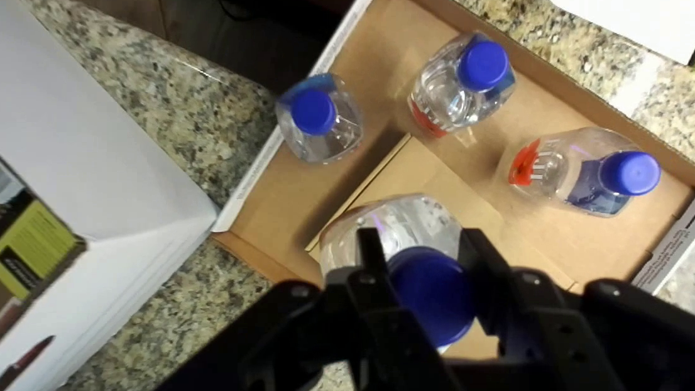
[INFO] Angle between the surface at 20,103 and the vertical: 2 degrees
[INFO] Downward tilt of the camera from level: 86 degrees
